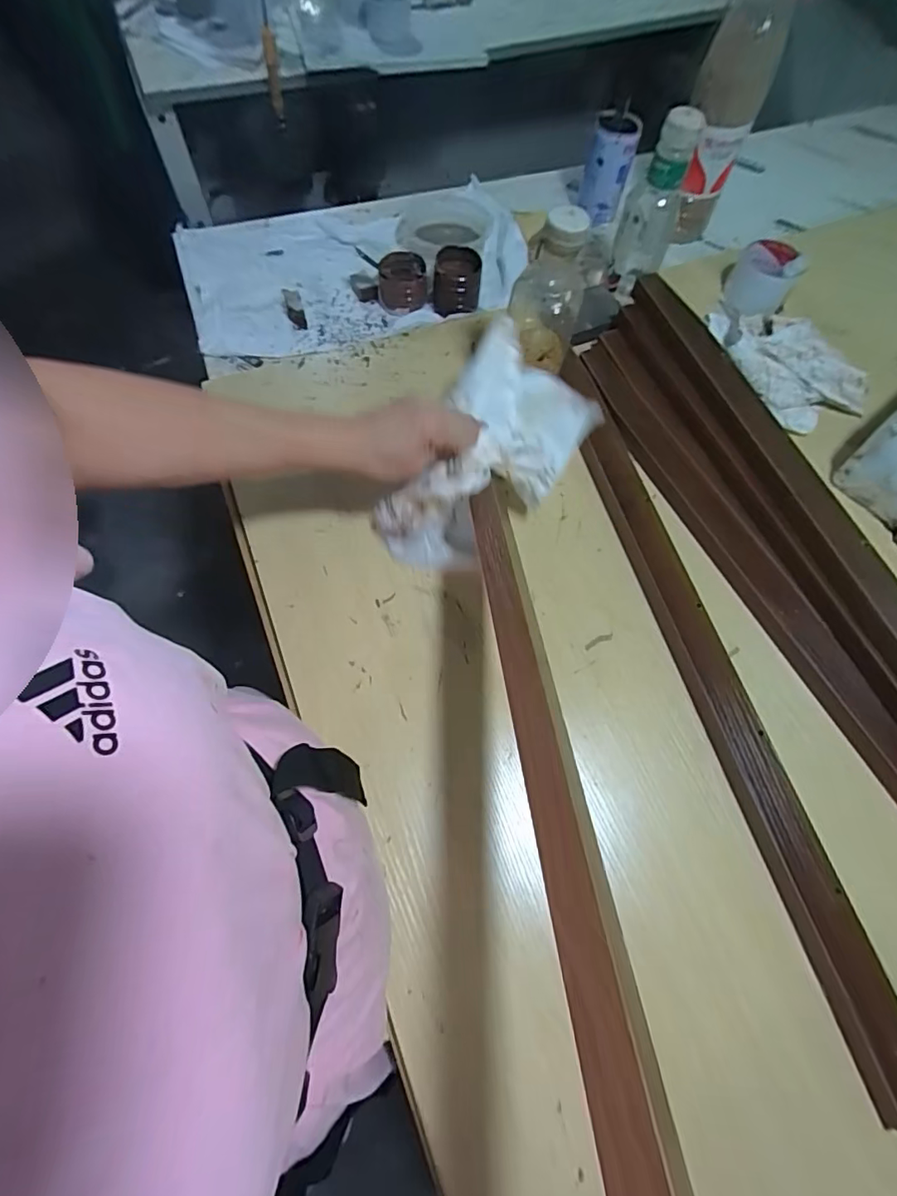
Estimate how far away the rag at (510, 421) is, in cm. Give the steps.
Endpoints: (545, 371), (407, 564)
Real span ≈ 24.0 cm
Span in pixels = sqrt((545 - 407)^2 + (564 - 371)^2) = 237 px
Focal length ≈ 520 px
Depth = focal length * real span / span in pixels = 520 * 24.0 / 237 = 52.7 cm
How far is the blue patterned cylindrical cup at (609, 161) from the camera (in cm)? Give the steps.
Endpoints: (624, 110), (593, 227)
Real span ≈ 17.7 cm
Span in pixels = sqrt((624 - 593)^2 + (227 - 110)^2) = 121 px
Depth = focal length * real span / span in pixels = 520 * 17.7 / 121 = 76.1 cm
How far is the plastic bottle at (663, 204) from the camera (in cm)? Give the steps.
Endpoints: (688, 105), (622, 303)
Real span ≈ 25.1 cm
Span in pixels = sqrt((688 - 622)^2 + (303 - 105)^2) = 209 px
Depth = focal length * real span / span in pixels = 520 * 25.1 / 209 = 62.4 cm
